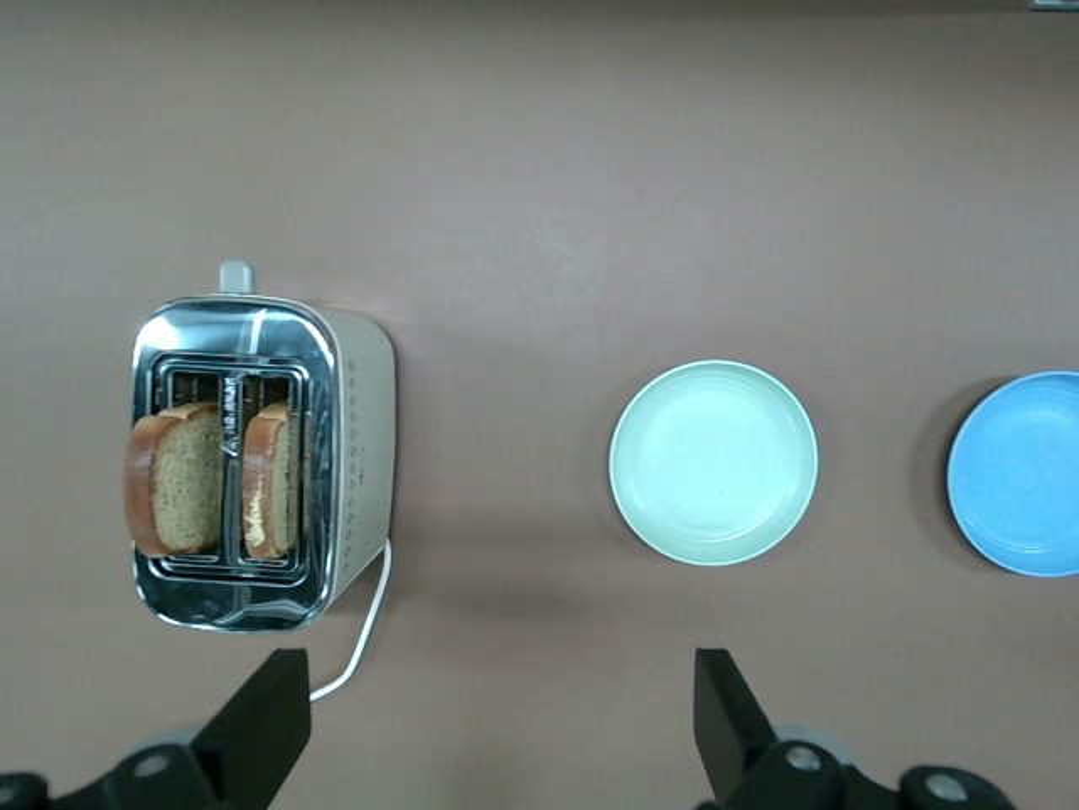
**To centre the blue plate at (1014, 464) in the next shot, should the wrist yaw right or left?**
right

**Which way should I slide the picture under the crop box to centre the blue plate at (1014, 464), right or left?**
left

